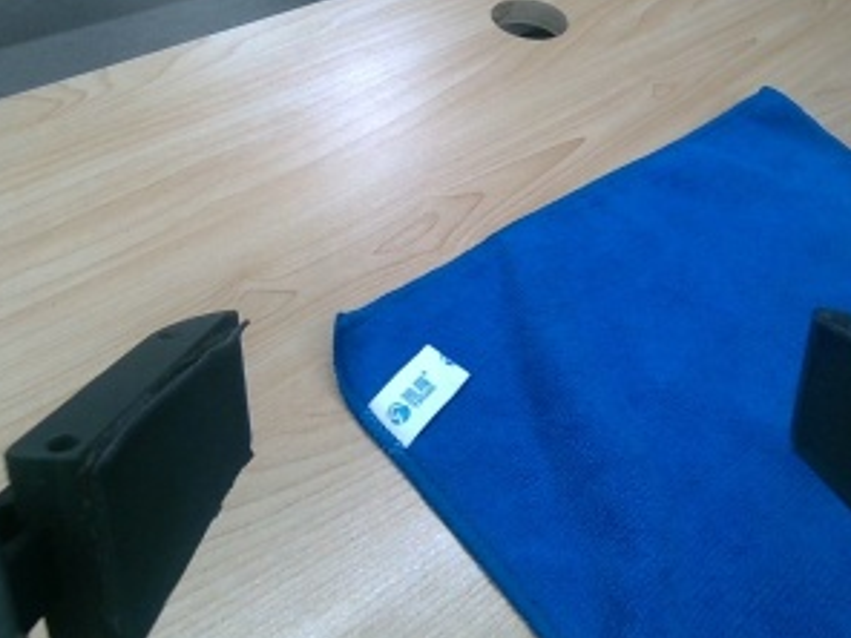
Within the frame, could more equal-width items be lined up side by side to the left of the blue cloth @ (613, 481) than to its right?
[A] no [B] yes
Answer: B
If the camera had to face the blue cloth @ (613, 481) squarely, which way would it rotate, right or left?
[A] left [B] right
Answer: B
